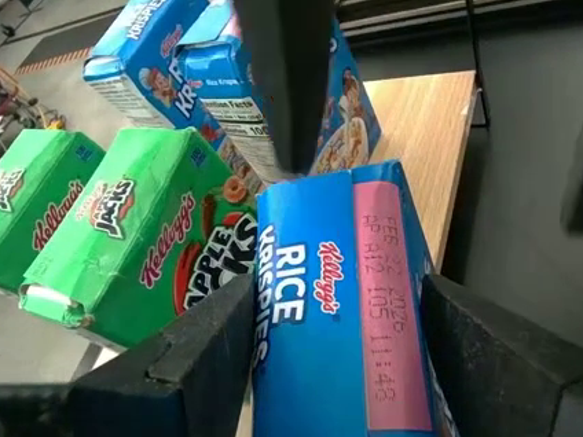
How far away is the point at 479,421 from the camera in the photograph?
0.08 metres

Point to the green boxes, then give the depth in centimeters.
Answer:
[110,232], 13.8 centimeters

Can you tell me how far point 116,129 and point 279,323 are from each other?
8.593 feet

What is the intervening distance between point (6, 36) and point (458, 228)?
18.576 feet

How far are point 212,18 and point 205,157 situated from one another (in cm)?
7.0

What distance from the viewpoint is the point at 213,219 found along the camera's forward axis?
16.8 cm

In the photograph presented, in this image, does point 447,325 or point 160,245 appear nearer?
point 447,325

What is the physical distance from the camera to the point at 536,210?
0.848 ft

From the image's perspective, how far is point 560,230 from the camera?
0.809 feet

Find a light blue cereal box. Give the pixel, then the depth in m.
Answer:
(329, 307), 0.087 m

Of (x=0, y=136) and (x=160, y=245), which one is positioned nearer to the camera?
(x=160, y=245)

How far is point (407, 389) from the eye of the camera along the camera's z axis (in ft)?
0.26

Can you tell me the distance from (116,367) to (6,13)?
615.2 centimetres

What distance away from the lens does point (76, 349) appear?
5.090 feet

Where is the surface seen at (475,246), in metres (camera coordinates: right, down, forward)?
(0.109, 0.017, 0.263)

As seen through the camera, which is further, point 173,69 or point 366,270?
point 173,69

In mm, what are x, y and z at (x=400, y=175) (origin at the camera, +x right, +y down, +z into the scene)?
(27, -11, 108)

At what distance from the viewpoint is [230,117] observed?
0.685ft

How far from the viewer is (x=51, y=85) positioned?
330.9 centimetres
